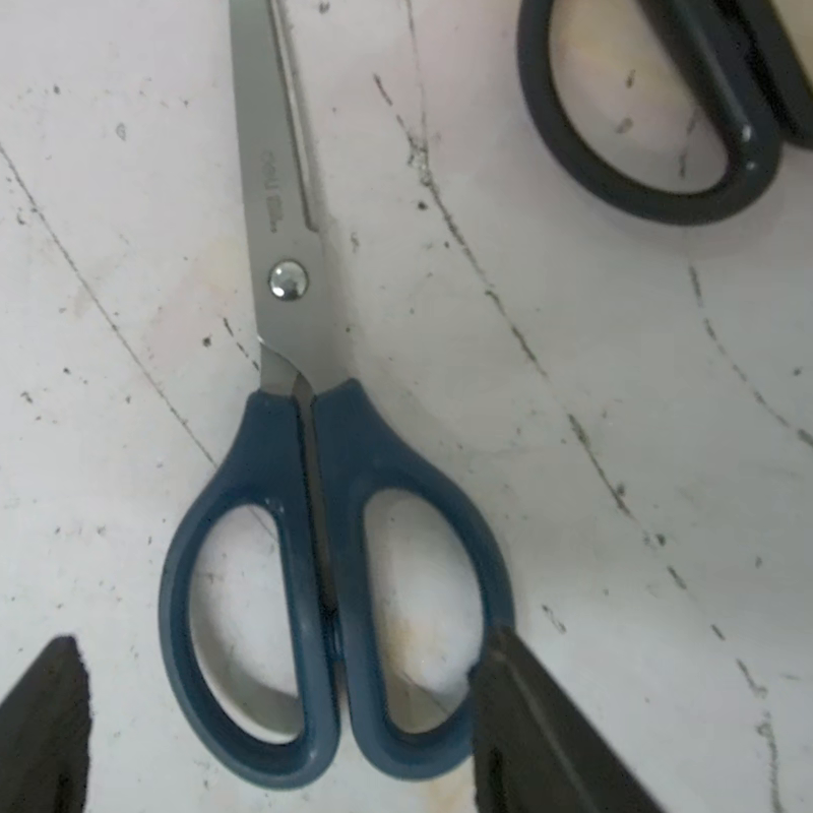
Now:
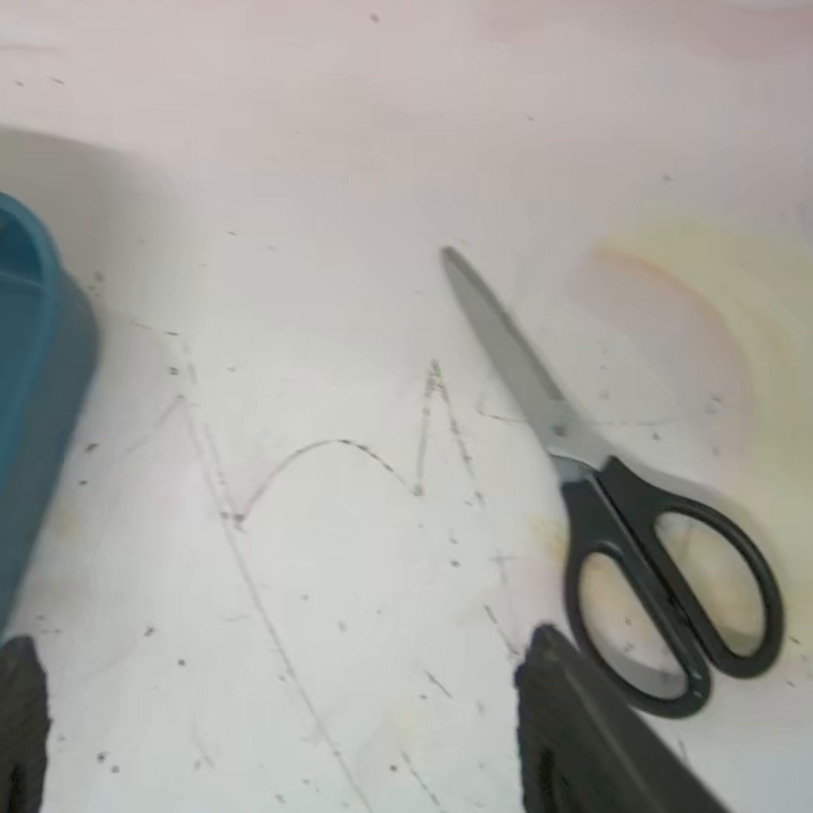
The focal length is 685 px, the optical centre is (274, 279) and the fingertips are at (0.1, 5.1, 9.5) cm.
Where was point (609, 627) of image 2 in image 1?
[598, 91]
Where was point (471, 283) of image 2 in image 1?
out of view
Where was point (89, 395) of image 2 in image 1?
out of view
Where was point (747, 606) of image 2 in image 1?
out of view
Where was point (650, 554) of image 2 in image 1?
out of view
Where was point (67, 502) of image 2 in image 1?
out of view
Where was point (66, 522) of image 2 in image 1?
out of view
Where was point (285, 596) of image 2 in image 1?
[21, 89]
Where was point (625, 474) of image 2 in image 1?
out of view
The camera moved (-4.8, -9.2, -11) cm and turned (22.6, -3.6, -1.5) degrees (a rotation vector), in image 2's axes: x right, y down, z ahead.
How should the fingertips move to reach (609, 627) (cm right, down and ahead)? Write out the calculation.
Match in image 1: (598, 91)
Lens distortion: small, but non-square pixels can throw off triangulation
Depth ≈ 23.8 cm
Right of the camera ≈ 11.7 cm
Down from the camera ≈ 11.3 cm
Offset = (right, down, depth) - fingertips = (11.7, 11.3, 23.8) - (0.1, 5.1, 9.5) = (11.6, 6.2, 14.3) cm
Between the fingers? no
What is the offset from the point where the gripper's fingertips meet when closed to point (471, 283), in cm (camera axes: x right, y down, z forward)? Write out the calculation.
Match in image 1: out of view, so can't triangulate
Depth ≈ 28.5 cm
Right of the camera = (x - centre x) * depth / focal length = (471 - 274) * 28.5 / 685 = 8.2 cm
Down from the camera = (y - centre y) * depth / focal length = (283 - 279) * 28.5 / 685 = 0.2 cm
Offset = (right, down, depth) - fingertips = (8.2, 0.2, 28.5) - (0.1, 5.1, 9.5) = (8.1, -4.9, 19.0) cm
Between the fingers? no
